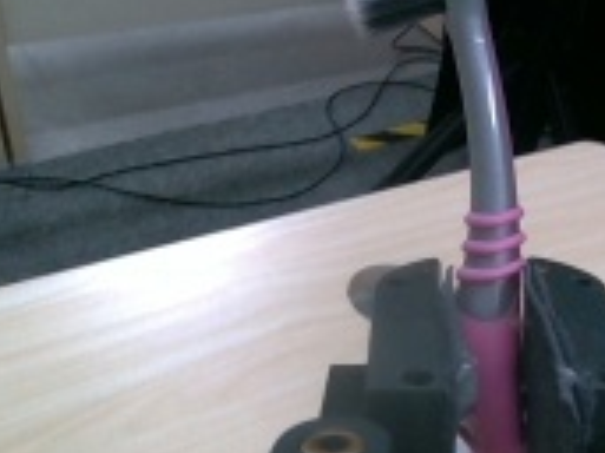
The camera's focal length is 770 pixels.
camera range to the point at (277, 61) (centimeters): 194.2
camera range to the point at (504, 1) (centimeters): 149.4
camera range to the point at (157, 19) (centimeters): 156.6
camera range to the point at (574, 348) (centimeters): 7.9
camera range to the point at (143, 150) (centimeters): 170.1
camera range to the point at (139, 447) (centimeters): 34.5
